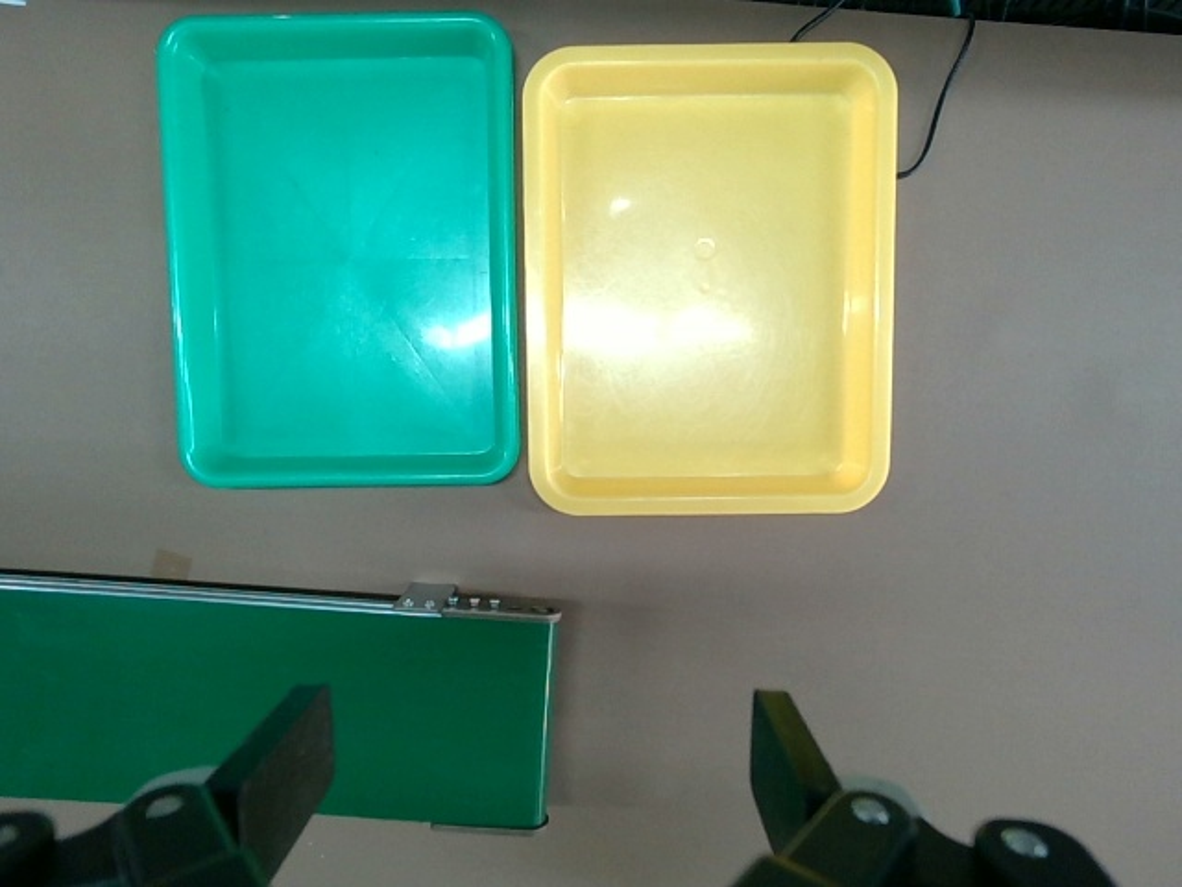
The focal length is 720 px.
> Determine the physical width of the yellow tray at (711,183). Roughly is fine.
26 cm.
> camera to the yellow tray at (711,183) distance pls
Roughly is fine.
53 cm.
